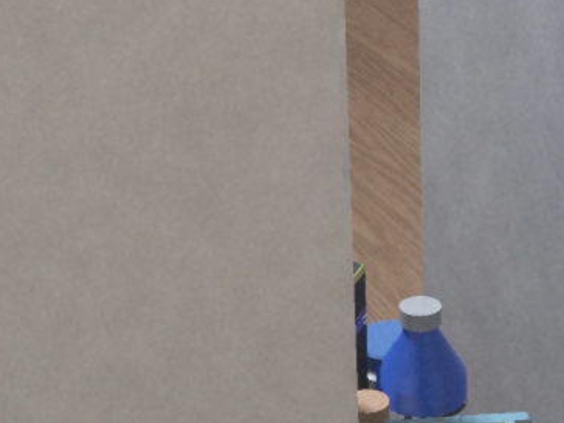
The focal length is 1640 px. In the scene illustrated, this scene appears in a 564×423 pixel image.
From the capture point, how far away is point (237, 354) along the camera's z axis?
3.003 ft

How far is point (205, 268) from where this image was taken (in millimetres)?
885

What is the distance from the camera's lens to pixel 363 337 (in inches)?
48.21

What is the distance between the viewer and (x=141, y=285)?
2.855ft

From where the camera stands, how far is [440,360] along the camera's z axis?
1.169 meters

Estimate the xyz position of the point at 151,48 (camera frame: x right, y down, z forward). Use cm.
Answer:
(-6.6, -8.2, 82.4)

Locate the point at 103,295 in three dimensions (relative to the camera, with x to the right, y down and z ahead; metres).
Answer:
(-0.094, 0.044, 0.861)

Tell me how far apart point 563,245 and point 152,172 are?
0.582 m

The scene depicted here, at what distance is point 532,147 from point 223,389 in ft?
1.749

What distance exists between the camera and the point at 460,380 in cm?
117.7

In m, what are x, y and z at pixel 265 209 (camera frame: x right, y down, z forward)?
(-0.009, -0.001, 0.891)

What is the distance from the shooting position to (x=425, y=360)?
1166mm

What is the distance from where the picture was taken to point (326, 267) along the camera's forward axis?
0.923 meters

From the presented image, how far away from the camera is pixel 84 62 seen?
0.810m

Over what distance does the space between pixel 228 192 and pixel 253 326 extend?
84mm
